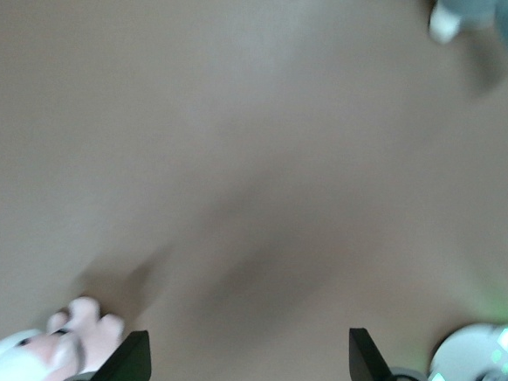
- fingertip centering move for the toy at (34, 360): left by 0.295 meters, down by 0.164 meters
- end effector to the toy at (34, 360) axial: 0.256 meters
